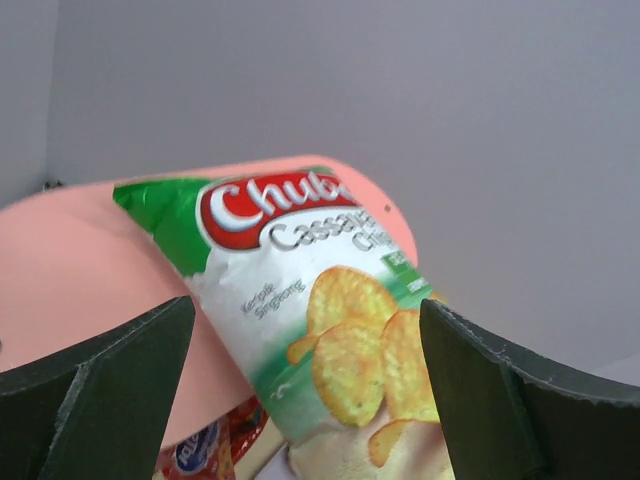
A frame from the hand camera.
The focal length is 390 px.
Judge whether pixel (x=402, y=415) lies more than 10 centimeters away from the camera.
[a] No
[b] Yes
b
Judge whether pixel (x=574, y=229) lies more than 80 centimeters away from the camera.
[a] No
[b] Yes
a
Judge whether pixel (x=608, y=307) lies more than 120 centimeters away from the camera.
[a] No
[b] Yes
a
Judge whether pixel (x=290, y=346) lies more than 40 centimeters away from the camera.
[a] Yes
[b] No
b
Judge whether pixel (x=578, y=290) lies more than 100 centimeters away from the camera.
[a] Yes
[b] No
b
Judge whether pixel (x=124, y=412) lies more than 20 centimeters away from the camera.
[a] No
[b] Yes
a
